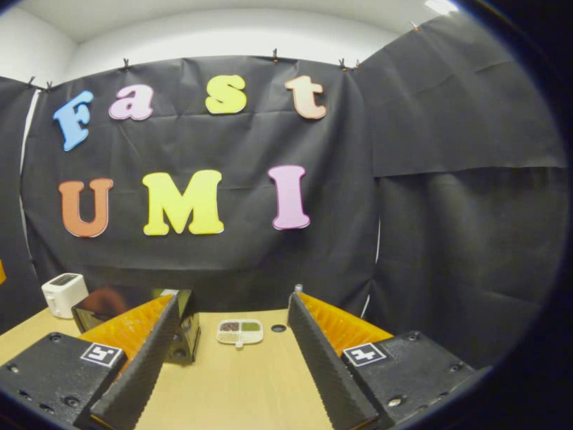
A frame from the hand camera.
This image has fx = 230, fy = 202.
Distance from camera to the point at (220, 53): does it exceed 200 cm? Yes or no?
no
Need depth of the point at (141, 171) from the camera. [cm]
81.3 cm
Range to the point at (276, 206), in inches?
37.0 in
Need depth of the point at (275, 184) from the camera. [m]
0.942 m
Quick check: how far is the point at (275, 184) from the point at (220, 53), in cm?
93.6 cm
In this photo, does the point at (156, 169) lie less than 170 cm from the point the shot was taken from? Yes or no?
yes
